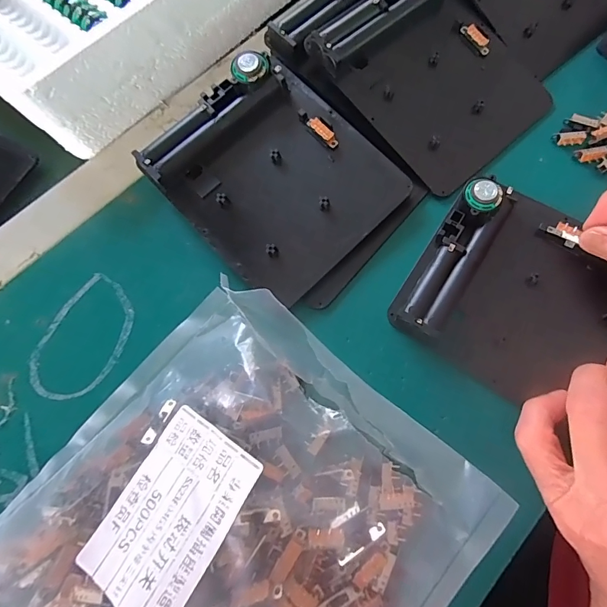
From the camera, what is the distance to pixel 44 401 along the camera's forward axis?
239mm

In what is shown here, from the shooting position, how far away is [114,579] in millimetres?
176

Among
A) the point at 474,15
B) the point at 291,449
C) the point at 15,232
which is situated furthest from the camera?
the point at 15,232

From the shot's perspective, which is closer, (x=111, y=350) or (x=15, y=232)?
(x=111, y=350)

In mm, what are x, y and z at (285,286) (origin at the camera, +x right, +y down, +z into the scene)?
(-8, -11, 223)

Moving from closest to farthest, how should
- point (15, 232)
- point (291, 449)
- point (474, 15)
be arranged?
point (291, 449) < point (474, 15) < point (15, 232)

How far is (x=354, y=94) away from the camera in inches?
9.07

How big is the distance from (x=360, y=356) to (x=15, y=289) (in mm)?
210

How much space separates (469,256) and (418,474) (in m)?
0.112

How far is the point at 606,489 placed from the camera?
0.142 meters

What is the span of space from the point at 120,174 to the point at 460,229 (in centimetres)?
22.3

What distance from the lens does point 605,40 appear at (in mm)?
230

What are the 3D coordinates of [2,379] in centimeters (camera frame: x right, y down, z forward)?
(-16.0, 3.9, 24.6)

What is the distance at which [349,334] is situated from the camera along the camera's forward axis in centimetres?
21.7

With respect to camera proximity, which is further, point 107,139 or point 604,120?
point 107,139

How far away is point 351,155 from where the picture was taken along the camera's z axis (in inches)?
9.04

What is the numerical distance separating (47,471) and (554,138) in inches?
13.14

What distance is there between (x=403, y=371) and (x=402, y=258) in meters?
0.066

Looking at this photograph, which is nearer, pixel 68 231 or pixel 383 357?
pixel 383 357

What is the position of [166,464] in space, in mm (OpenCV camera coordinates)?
(-55, 67, 185)

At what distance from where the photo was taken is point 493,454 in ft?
0.595

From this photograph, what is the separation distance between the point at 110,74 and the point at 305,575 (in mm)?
292

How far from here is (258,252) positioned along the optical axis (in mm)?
228
